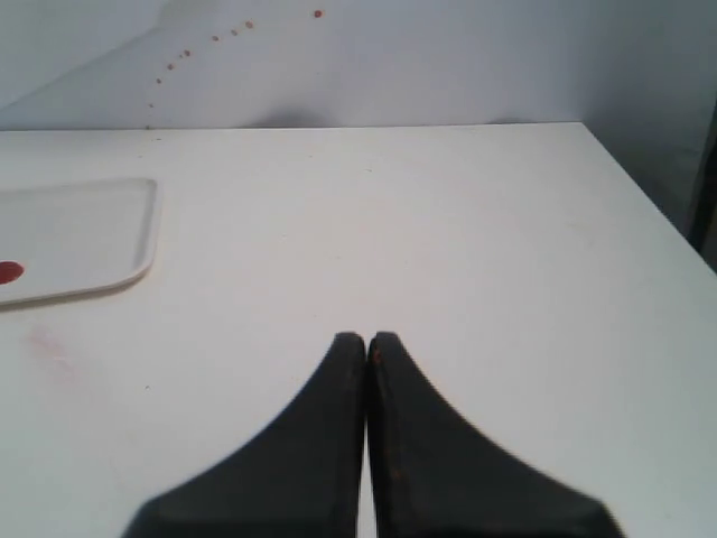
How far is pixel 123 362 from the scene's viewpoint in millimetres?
371

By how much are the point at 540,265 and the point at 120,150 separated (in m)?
0.500

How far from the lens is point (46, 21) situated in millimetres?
638

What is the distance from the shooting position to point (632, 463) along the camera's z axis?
0.975 feet

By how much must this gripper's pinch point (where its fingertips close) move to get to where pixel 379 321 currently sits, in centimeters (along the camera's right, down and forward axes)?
(1.4, 2.0, 27.9)

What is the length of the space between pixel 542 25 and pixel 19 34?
0.606 m

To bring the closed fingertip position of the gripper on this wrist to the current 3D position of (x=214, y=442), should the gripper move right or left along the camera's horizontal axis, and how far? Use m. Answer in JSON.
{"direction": "left", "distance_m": 0.083}

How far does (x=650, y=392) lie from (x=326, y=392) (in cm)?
31.5

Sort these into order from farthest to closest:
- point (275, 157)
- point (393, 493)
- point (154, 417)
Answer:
point (275, 157)
point (154, 417)
point (393, 493)

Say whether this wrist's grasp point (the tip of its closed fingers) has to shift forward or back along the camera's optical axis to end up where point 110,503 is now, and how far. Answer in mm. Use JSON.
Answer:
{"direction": "forward", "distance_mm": 166}

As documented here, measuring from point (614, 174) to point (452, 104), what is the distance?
21.5 cm

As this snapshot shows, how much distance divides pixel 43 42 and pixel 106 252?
33.6 centimetres

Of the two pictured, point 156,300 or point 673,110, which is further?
point 673,110

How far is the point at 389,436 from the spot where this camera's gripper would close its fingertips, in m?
0.045

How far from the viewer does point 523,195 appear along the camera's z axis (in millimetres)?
552

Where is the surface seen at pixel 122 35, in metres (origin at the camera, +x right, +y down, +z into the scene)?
(-0.273, -0.245, 0.648)

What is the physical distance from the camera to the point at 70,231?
0.510m

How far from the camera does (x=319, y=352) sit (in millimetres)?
373

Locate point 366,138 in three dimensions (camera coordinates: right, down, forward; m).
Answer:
(0.012, -0.135, 0.688)

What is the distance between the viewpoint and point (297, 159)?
63.8cm

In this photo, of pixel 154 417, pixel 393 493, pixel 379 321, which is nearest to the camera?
pixel 393 493

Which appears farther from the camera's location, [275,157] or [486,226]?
[275,157]

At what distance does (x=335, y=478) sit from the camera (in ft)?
0.204

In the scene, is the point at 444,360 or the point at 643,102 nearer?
the point at 444,360

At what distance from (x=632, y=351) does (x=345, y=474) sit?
358mm

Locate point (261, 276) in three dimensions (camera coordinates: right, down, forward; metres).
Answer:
(-0.078, 0.024, 0.448)

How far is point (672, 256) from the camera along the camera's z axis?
45.9 cm
